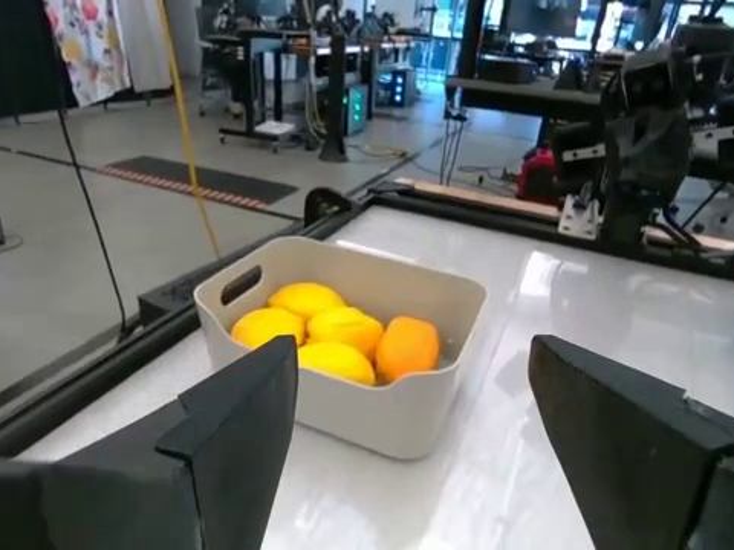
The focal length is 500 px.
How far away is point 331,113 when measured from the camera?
4198mm

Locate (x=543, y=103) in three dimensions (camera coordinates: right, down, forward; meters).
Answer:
(0.418, -0.407, 1.169)

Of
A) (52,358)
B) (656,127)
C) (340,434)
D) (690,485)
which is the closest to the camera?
(690,485)

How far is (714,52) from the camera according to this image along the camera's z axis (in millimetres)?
479

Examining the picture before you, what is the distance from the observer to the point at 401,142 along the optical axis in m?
4.82

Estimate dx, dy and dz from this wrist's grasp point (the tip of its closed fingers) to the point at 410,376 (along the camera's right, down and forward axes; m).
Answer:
(0.015, 0.040, 0.181)

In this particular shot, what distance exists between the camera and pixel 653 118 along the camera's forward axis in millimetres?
464

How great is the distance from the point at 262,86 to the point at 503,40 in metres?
3.69

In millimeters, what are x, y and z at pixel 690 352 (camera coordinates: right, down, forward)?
(313, 75, 473)

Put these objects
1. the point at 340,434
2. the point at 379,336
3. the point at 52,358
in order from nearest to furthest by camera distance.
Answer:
1. the point at 340,434
2. the point at 379,336
3. the point at 52,358

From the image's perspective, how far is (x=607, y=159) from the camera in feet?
1.65

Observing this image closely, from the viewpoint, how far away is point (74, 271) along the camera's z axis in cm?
225.7

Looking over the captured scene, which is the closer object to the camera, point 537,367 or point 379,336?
point 537,367

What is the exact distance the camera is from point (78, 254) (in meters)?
2.42

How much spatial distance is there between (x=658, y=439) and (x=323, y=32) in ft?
15.62

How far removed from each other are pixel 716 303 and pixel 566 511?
0.40m

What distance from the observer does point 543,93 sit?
1.16 meters

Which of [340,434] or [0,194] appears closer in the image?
[340,434]

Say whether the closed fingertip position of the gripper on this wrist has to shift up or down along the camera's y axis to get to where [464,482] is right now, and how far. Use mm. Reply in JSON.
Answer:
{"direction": "down", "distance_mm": 116}

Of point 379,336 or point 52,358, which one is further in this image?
point 52,358

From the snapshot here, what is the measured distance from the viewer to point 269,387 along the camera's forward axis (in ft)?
0.28

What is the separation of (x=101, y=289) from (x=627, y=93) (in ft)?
7.15

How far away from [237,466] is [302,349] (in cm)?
29.7

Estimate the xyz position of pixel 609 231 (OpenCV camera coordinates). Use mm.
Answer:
(328, -59, 667)

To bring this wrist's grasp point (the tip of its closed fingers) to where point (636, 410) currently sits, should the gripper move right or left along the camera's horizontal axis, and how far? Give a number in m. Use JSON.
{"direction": "right", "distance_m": 0.028}

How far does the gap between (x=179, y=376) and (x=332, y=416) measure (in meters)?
0.14

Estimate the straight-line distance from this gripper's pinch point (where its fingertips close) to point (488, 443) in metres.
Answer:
0.28
